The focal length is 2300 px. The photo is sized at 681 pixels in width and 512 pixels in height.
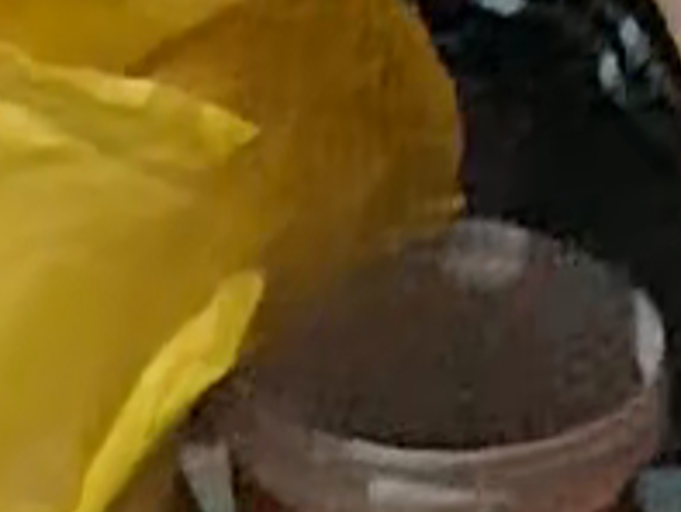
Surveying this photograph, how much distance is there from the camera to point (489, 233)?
1087 mm

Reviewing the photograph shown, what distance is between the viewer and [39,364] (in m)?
0.864

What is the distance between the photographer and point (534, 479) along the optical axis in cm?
96.5

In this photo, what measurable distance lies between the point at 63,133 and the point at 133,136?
0.069m

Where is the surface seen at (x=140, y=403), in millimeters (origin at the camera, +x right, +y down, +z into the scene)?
(-77, 56, 883)

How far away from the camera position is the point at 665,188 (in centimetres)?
109.0

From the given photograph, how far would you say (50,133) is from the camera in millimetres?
935

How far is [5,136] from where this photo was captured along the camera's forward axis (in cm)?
94.9

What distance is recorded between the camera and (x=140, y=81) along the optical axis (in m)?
0.920

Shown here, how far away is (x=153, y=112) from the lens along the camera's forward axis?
887 millimetres

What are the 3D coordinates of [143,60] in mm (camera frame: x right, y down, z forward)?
(-77, -77, 908)

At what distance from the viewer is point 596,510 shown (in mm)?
981

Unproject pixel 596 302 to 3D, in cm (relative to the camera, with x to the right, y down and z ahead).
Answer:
(12.7, 2.4, 117.3)
